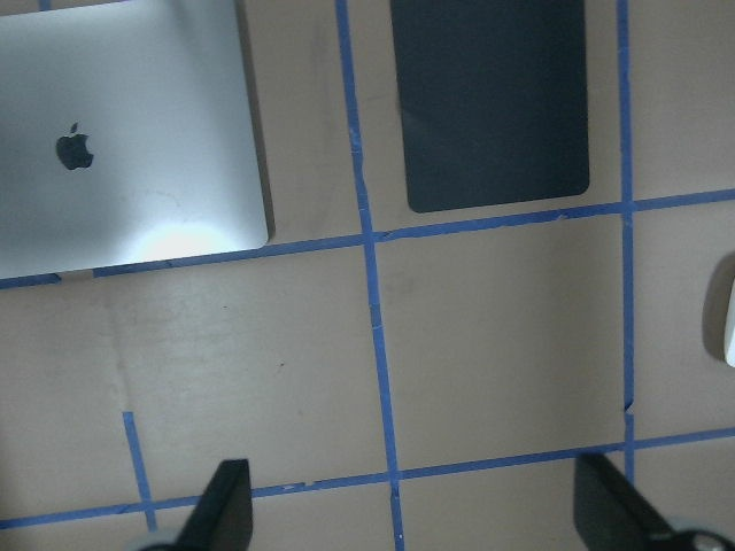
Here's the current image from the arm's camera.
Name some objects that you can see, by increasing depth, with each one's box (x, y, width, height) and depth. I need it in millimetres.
silver laptop: [0, 0, 268, 278]; 455 mm
black mouse pad: [392, 0, 197, 212]; 462 mm

